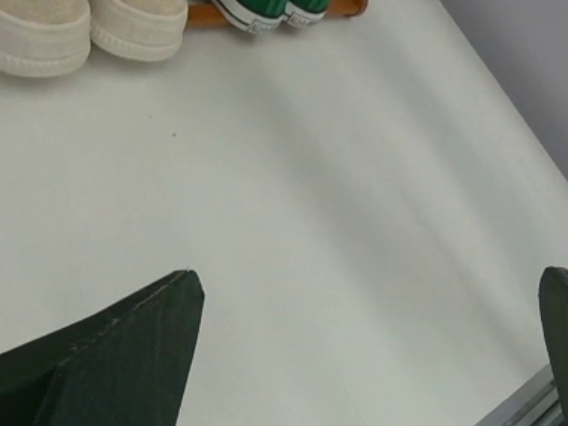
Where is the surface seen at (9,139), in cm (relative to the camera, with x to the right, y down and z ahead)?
(-19.0, -5.2, 44.0)

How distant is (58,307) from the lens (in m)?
0.40

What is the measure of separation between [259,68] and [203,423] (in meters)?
0.35

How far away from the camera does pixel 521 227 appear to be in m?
0.69

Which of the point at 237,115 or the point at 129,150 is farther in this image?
the point at 237,115

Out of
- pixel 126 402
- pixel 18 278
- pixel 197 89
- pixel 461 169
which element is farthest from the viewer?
pixel 461 169

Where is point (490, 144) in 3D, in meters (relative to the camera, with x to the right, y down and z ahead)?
(0.270, -0.090, 0.747)

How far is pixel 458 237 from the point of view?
0.62 m

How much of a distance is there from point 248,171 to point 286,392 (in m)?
0.19

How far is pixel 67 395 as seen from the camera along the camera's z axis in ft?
0.30

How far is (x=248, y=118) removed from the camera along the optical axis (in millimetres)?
562

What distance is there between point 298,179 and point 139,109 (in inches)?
5.89

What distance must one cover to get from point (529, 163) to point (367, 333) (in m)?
0.42

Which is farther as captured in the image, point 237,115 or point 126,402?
point 237,115

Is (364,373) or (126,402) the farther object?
(364,373)

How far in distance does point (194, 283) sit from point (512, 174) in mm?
670

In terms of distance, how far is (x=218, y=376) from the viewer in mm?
418

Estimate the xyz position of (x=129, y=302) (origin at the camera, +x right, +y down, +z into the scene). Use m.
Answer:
(-0.031, 0.018, 0.123)

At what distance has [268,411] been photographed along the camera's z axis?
420 millimetres

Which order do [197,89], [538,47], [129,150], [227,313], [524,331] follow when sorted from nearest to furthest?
[227,313] → [129,150] → [197,89] → [524,331] → [538,47]

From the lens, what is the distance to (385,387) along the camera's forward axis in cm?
47.6

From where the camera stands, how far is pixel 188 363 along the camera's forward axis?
14.6cm
